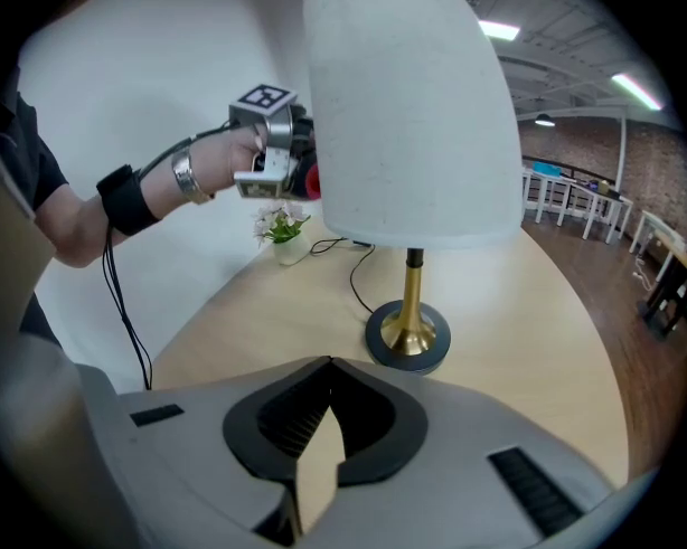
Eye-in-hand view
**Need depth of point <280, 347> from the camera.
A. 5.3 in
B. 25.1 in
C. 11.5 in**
C. 11.5 in

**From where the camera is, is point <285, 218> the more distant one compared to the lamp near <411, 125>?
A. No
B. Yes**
B. Yes

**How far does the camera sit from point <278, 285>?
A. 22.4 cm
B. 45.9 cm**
B. 45.9 cm

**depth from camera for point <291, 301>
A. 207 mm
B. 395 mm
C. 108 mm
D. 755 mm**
B. 395 mm

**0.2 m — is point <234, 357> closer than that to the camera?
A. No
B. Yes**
A. No

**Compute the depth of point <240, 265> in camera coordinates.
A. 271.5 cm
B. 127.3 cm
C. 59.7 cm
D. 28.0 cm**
C. 59.7 cm

